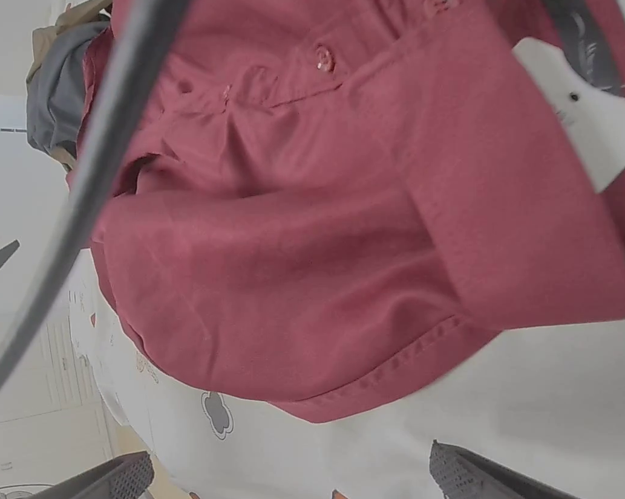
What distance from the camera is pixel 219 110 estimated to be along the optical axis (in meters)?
0.187

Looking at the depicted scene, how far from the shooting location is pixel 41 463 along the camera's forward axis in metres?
1.683

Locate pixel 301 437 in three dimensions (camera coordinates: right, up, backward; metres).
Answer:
(-0.005, -0.103, -0.153)

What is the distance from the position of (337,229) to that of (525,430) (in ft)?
0.314

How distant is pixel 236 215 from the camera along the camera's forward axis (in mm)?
121

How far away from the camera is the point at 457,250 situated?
81mm

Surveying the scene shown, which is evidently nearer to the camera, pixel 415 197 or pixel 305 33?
pixel 415 197

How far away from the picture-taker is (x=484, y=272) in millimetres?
76

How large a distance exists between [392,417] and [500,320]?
6.6cm

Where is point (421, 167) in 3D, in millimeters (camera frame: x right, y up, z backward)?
(31, 24, -87)

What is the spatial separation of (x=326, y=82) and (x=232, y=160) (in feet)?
0.217

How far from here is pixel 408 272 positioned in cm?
9.7

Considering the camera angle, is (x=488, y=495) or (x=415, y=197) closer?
(x=488, y=495)

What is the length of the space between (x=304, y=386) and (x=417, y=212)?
0.080 m

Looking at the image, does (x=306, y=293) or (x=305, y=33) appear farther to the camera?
(x=305, y=33)

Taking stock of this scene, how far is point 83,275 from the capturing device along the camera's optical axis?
662 millimetres

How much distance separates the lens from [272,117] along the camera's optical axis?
164 mm

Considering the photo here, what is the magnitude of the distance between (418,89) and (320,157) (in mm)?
62

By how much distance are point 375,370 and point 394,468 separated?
0.047 metres

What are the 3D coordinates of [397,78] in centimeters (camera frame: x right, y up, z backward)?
(2.5, 5.1, -8.8)

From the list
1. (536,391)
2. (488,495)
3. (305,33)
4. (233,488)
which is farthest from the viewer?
(233,488)

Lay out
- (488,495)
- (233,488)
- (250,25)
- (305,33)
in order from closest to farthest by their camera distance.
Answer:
(488,495) < (305,33) < (250,25) < (233,488)

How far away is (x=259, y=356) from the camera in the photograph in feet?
0.414
